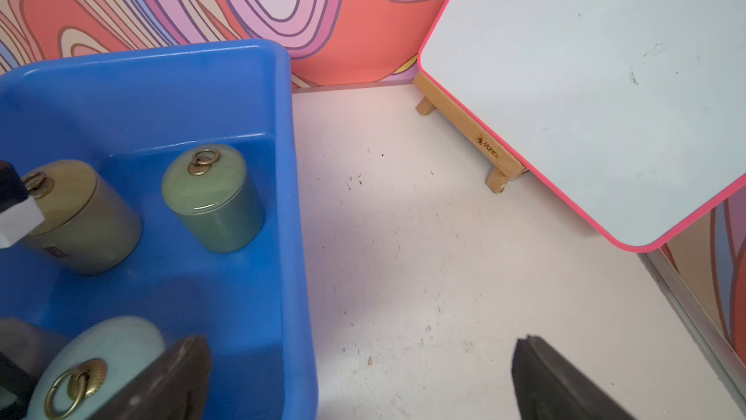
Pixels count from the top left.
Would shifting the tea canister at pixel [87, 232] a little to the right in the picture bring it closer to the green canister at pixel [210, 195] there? yes
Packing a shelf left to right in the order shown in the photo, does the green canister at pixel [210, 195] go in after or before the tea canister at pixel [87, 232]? after
